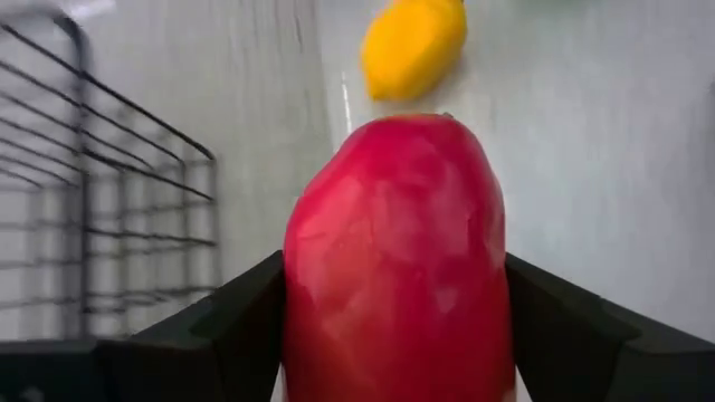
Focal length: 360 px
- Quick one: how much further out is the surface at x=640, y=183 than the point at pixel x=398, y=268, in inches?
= 4.5
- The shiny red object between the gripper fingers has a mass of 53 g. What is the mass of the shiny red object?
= 53 g
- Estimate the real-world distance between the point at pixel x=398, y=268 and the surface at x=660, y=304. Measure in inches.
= 7.3
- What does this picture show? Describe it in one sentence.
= A shiny red object is held between black gripper fingers above a pale surface, with a yellow object behind it and a black wire basket on the left.
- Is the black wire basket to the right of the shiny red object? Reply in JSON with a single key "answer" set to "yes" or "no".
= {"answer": "no"}
